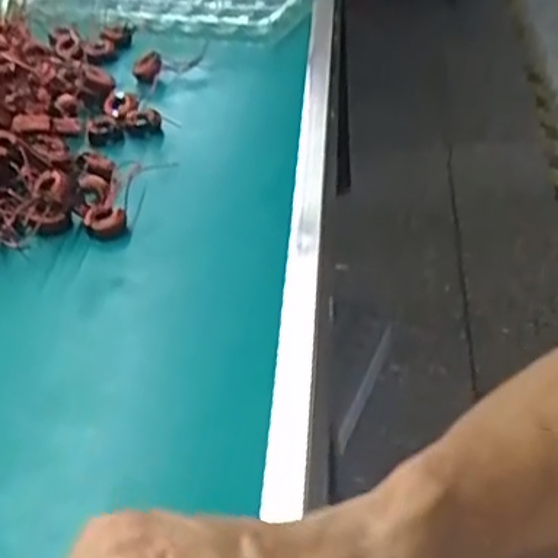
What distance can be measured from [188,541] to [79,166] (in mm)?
397

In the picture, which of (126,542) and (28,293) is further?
(28,293)

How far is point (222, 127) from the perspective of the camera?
2.171 ft

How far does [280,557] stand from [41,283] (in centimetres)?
32.5

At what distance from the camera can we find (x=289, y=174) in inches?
23.61

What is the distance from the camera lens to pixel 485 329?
1.50 m

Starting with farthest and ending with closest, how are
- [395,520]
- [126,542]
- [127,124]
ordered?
1. [127,124]
2. [395,520]
3. [126,542]

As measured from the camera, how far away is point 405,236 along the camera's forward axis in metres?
1.50

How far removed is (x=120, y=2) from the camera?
0.80 meters

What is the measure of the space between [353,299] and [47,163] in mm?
817

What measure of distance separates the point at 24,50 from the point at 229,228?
0.28 metres

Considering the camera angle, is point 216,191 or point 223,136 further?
point 223,136

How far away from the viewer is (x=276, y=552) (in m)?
0.24

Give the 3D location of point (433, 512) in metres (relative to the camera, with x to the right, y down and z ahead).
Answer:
(0.050, 0.075, 0.281)

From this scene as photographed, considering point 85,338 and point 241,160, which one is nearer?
point 85,338

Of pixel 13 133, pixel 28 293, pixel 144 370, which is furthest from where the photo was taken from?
pixel 13 133

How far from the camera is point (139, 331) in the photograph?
48.1 cm

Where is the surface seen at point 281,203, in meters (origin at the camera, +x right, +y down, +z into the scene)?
(0.002, -0.051, 0.578)

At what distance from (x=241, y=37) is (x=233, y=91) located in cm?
7.8

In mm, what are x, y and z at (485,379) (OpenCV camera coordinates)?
(321, 156, 1362)

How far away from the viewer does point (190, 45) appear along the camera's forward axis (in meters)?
0.77

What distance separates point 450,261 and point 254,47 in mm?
889

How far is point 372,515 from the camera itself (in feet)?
0.89
